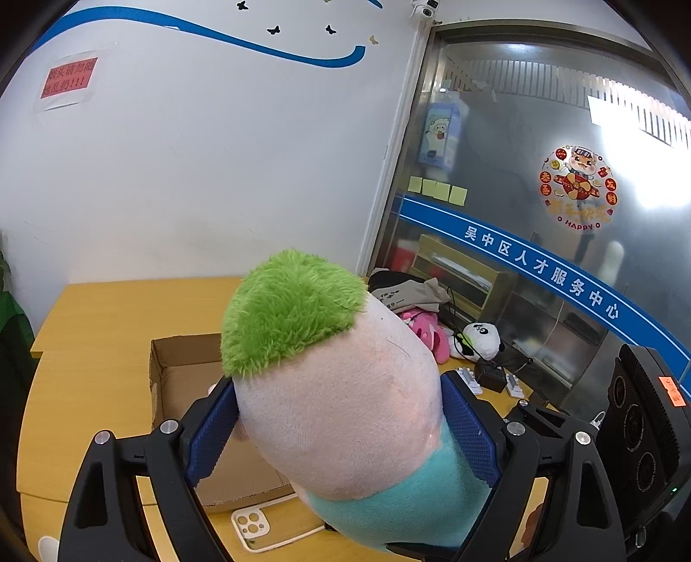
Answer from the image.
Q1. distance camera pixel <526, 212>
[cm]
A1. 73.0 centimetres.

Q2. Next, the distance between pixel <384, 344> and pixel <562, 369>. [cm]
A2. 95.7 centimetres.

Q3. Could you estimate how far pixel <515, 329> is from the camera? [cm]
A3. 81.7 centimetres.

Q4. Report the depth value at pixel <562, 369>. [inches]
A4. 25.6 inches.

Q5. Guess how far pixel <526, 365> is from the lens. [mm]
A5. 762 millimetres.

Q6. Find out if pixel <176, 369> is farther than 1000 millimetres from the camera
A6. No.

